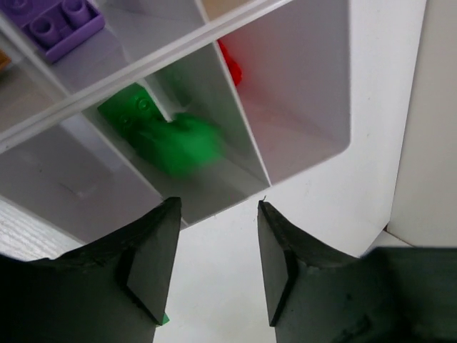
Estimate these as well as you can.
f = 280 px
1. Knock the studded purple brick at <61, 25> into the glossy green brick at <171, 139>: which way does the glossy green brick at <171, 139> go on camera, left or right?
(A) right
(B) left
A
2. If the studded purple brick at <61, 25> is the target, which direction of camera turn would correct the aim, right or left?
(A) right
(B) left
B
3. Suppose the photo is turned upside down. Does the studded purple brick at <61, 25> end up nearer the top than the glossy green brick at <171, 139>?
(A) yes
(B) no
B
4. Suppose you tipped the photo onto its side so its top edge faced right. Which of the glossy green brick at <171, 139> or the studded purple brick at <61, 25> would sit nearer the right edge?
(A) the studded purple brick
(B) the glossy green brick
A
